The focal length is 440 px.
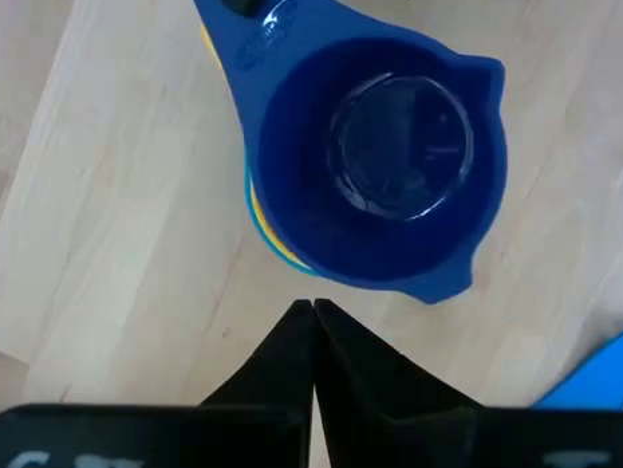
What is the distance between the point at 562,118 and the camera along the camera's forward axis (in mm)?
256

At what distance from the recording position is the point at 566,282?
0.864 feet

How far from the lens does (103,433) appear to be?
0.03 meters

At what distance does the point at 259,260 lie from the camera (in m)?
0.25

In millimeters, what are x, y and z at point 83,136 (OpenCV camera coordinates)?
(-133, -57, 242)

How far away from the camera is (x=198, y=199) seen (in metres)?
0.25

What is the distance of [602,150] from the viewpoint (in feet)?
0.85

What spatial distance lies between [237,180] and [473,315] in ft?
0.52

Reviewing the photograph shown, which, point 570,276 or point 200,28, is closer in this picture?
point 200,28

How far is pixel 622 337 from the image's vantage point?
0.844 feet

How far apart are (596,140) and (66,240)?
12.22 inches

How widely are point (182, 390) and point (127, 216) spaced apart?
0.361 ft

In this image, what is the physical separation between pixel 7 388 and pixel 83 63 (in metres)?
0.20

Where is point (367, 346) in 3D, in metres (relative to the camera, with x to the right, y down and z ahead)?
(0.010, 0.020, 0.079)

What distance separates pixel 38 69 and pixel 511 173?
28.0 cm

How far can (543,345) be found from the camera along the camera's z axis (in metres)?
0.27

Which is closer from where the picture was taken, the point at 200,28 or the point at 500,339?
the point at 200,28

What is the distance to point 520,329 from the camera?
264 mm

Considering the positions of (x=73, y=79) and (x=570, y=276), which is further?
(x=570, y=276)

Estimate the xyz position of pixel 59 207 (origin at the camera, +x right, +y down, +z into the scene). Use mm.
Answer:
(-150, -16, 244)

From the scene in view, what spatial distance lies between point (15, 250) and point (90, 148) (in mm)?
77
